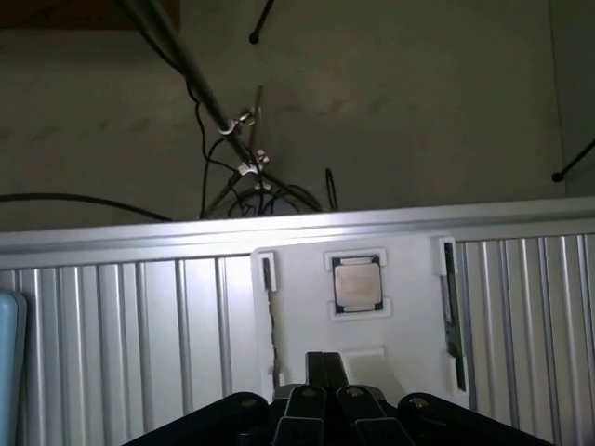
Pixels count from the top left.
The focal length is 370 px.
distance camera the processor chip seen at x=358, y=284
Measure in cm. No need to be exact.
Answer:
34 cm.
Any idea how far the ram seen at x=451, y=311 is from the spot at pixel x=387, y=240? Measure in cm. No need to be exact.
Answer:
9 cm.
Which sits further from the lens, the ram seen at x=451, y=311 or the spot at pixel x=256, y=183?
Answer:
The spot at pixel x=256, y=183.
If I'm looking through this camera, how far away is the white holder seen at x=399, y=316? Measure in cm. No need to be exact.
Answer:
35 cm.
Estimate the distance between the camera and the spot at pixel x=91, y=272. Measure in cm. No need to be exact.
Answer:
36 cm.
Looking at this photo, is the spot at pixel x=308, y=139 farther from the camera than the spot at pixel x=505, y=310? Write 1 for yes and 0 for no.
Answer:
1
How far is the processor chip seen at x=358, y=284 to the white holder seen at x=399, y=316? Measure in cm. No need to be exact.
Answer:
5 cm.
